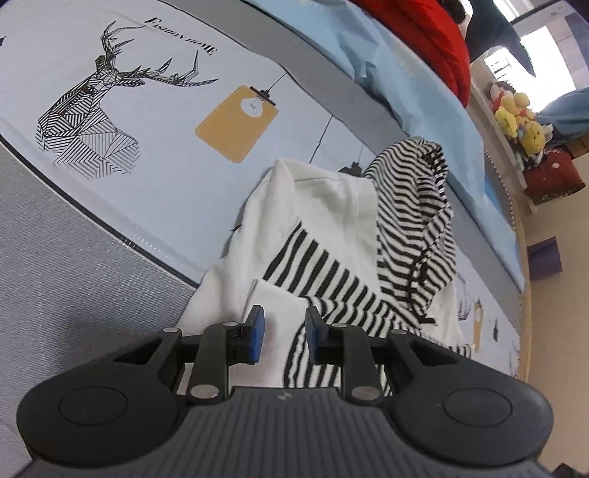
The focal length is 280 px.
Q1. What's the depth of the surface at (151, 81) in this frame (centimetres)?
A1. 23.6 centimeters

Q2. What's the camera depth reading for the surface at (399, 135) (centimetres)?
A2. 49.7 centimeters

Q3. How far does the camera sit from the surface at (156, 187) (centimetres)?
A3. 22.0 centimeters

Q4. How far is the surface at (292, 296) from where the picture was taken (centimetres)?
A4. 26.2 centimeters

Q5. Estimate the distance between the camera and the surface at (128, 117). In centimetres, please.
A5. 21.6 centimeters

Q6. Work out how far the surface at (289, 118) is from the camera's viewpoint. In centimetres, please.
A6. 33.3 centimeters

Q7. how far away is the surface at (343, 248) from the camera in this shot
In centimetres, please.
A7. 32.1 centimeters

